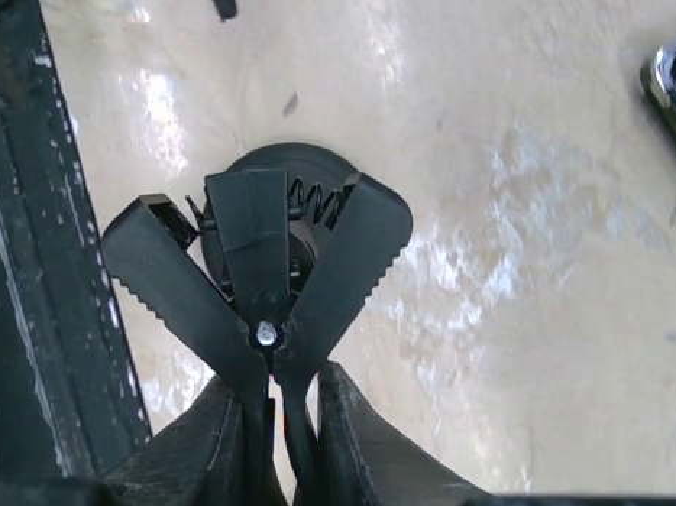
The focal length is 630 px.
**Does the gap between the lens and the spot at pixel (656, 281) exceed 80 centimeters? Reply YES or NO.**
NO

**Does the gap between the lens and the spot at pixel (71, 446) exceed 70 centimeters? Reply YES or NO.**
NO

**Does the gap between the lens and the spot at pixel (62, 363) exceed 30 centimeters? Reply YES or NO.**
YES

**Does the gap between the lens and the spot at pixel (639, 421) exceed 20 centimeters? Reply YES or NO.**
YES

**Does the gap between the lens and the spot at pixel (261, 20) exceed 20 centimeters? Reply YES or NO.**
YES

**Does the gap between the lens and the spot at pixel (352, 51) exceed 50 centimeters? Reply YES or NO.**
NO

**In this picture, how far from the camera is the spot at pixel (478, 179) (centimeters)? Number only.**
38.9

**From the spot at pixel (261, 20), how far is the spot at pixel (639, 421) (centimeters)? Number only.**
33.6

